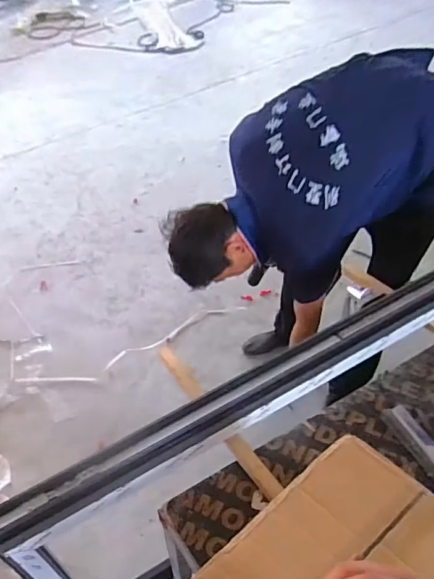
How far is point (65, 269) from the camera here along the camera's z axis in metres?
2.564

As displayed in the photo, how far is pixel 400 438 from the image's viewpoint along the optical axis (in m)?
0.799

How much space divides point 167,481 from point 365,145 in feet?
3.650

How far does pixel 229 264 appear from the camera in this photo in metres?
1.356

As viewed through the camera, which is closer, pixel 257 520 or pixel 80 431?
pixel 257 520

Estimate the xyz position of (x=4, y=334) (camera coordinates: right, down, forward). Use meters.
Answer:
(-0.989, 0.208, 2.101)

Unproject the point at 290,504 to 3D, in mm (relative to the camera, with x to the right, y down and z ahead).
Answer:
(89, 258, 531)

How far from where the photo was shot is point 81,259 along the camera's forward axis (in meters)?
2.629

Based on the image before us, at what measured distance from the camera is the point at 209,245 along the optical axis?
4.409ft

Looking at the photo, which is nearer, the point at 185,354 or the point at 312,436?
the point at 312,436

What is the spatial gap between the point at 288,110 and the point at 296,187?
179 millimetres

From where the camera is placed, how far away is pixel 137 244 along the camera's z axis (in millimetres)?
2724

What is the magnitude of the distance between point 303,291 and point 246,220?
1.007 ft

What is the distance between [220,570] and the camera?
0.473 meters

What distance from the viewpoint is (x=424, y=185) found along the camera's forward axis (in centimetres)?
144.5

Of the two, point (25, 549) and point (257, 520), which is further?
point (25, 549)

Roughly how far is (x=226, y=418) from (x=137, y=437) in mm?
158

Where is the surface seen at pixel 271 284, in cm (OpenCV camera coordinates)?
(25.1, 0.7, 245.2)

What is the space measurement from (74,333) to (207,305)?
0.645 meters

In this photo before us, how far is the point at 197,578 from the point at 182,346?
1.736m

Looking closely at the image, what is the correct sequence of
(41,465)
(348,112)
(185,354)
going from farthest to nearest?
(185,354)
(41,465)
(348,112)

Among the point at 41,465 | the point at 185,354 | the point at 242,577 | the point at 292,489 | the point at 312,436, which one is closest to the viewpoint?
the point at 242,577

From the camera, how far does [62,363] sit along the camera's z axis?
1989 mm
